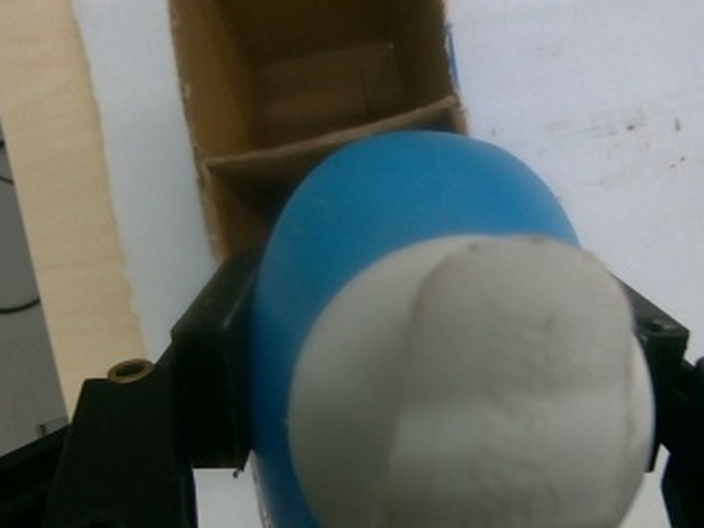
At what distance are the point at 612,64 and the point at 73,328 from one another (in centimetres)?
44.4

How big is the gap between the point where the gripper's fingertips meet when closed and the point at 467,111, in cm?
25.7

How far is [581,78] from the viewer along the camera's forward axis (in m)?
0.326

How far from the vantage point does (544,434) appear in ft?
0.174

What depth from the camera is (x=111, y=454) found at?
59mm

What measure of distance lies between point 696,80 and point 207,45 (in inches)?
12.64

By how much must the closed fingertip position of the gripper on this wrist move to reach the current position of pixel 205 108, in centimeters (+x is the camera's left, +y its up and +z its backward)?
(7.1, 7.1, -8.2)

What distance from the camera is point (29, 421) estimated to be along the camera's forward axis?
1.088 m

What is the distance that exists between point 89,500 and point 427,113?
0.153m

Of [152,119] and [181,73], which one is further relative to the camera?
[152,119]

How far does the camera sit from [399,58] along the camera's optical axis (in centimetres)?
31.8

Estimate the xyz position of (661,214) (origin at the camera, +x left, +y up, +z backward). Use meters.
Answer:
(-0.215, 0.034, -0.326)

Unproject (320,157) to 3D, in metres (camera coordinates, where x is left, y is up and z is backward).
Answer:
(0.012, 0.041, -0.185)

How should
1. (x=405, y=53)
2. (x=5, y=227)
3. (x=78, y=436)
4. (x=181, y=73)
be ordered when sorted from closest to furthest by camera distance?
(x=78, y=436)
(x=181, y=73)
(x=405, y=53)
(x=5, y=227)

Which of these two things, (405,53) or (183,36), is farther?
(405,53)

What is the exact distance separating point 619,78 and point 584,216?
9.8cm

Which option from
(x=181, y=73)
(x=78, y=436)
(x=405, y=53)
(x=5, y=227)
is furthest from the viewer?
(x=5, y=227)

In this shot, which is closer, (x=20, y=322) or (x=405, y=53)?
(x=405, y=53)

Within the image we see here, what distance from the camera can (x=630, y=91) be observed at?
1.065 ft

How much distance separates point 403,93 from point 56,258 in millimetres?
294

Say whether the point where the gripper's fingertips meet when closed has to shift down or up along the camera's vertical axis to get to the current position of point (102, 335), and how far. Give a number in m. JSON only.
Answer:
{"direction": "down", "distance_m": 0.048}

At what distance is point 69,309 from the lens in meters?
0.376

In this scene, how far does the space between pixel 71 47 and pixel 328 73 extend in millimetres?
202

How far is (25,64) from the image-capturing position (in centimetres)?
36.8

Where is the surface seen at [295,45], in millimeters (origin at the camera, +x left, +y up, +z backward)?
(37, 144, -313)

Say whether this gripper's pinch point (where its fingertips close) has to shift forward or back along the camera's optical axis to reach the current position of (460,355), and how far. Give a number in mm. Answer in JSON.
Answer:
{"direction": "back", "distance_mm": 58}

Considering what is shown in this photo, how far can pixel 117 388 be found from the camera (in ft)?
0.229
